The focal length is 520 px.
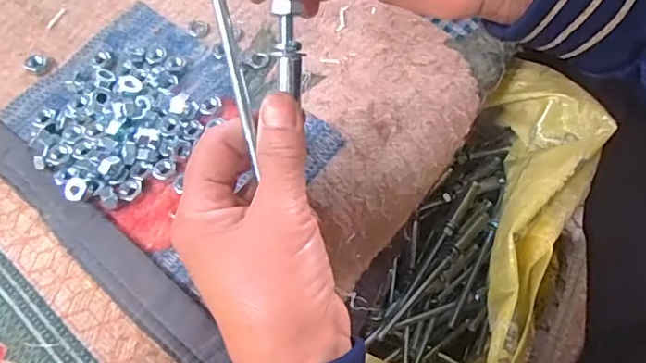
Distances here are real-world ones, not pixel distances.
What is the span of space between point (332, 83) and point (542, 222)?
180 millimetres

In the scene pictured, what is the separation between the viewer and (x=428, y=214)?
1.485 feet

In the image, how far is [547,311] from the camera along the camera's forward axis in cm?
45.8

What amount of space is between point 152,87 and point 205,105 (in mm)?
37

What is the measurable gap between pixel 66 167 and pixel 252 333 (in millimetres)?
186

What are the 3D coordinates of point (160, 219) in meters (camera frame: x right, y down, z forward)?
(-0.094, 0.022, 0.304)

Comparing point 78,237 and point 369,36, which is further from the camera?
point 369,36

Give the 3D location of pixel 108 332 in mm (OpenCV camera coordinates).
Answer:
(-109, 77, 267)

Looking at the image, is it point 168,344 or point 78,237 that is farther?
point 78,237

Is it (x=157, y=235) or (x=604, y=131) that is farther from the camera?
(x=604, y=131)

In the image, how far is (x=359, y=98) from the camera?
0.33m

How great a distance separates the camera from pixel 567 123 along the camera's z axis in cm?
38.7

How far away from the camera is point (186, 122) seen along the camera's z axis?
0.32 m

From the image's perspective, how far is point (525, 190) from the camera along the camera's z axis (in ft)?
1.18

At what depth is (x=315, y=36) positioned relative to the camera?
356 mm

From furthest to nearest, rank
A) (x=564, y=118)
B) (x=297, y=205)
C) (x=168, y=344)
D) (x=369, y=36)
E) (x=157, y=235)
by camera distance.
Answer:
(x=564, y=118) > (x=369, y=36) > (x=157, y=235) > (x=168, y=344) > (x=297, y=205)

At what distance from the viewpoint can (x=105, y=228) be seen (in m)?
0.30

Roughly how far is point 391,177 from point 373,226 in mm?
33

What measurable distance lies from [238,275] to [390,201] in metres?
0.15

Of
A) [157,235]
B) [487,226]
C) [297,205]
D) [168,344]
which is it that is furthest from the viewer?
[487,226]

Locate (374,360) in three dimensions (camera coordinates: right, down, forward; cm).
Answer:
(3.6, 12.5, 36.6)

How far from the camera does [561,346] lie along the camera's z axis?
45.4cm
